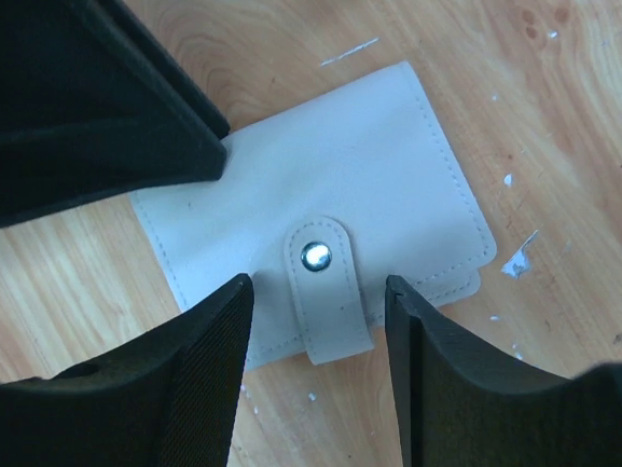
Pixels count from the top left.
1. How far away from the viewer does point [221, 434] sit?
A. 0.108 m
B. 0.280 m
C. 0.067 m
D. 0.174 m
A. 0.108 m
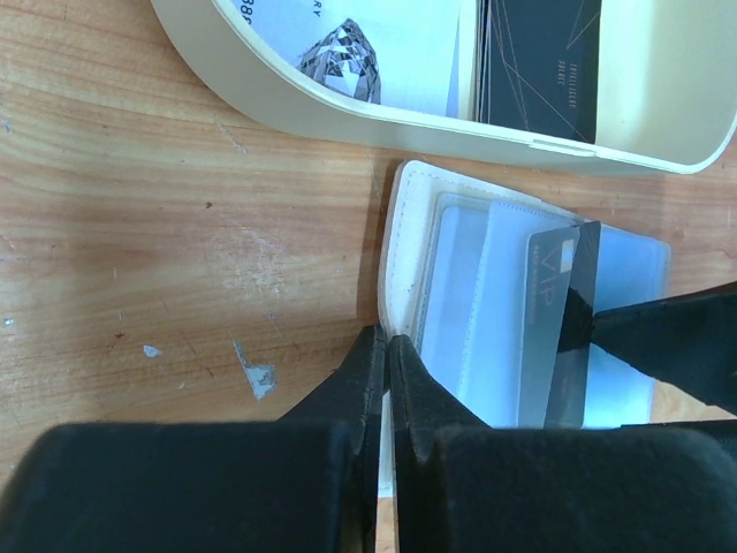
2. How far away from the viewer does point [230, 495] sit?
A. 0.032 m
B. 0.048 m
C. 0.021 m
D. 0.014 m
A. 0.032 m
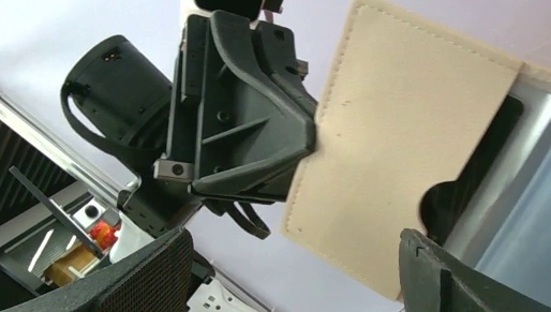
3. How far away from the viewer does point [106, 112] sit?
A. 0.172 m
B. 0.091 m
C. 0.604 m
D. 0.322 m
D. 0.322 m
